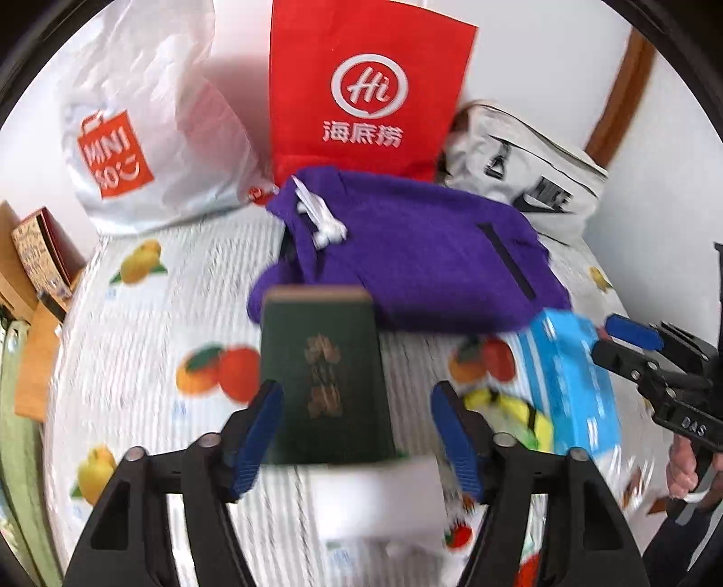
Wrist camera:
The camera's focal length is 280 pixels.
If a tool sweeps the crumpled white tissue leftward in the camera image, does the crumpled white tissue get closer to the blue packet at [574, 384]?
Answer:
No.
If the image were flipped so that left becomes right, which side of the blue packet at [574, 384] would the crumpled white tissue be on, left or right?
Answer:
Right.
